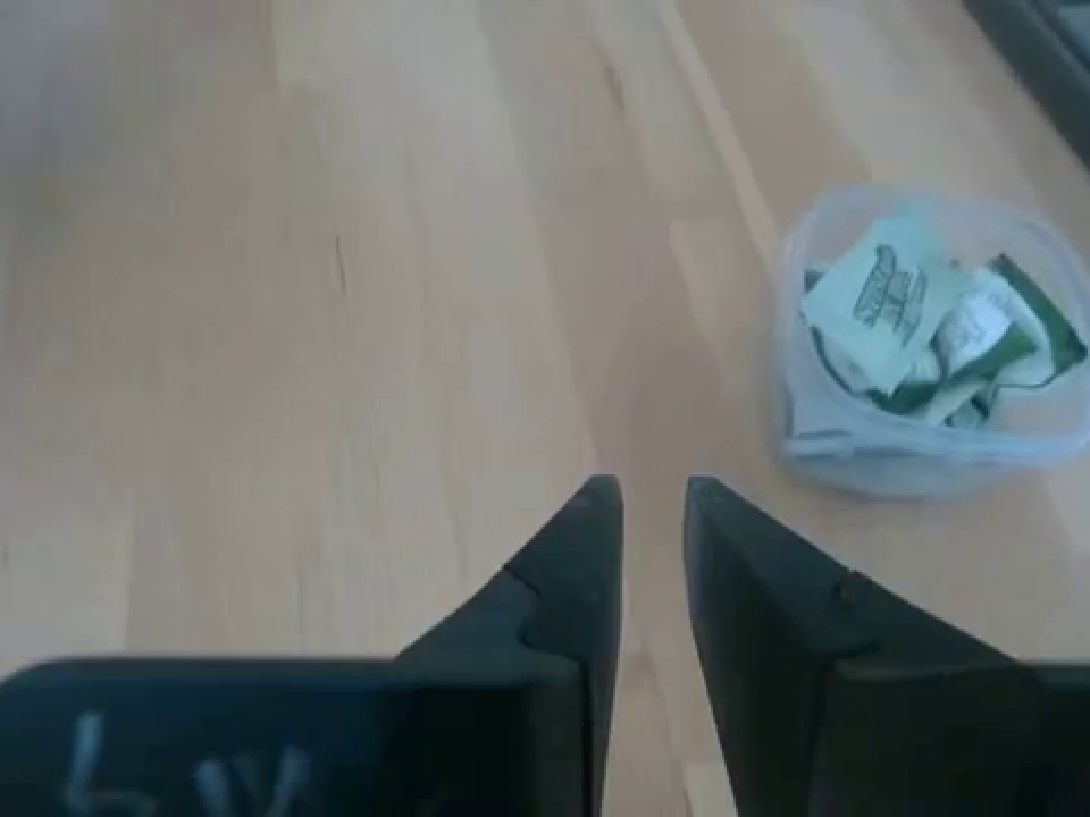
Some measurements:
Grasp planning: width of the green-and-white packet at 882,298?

Maybe 34mm.

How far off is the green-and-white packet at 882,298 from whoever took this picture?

The depth is 204mm.

